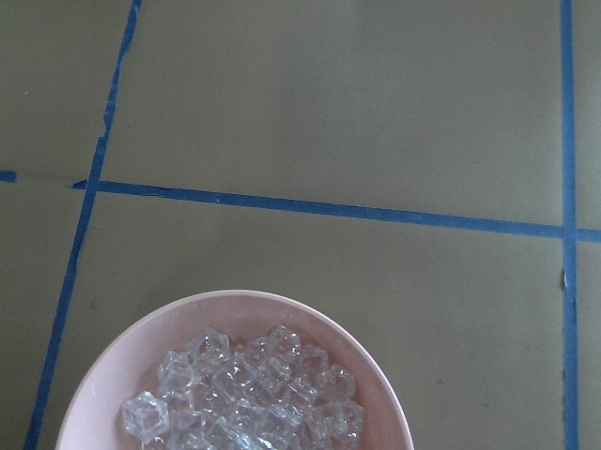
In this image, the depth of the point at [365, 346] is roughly 34 cm.
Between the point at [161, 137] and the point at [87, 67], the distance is 11 cm.
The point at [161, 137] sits 39 cm from the camera.
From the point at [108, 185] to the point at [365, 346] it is 26 cm.
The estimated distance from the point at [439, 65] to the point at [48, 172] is 36 cm.
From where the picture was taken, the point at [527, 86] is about 38 cm away.
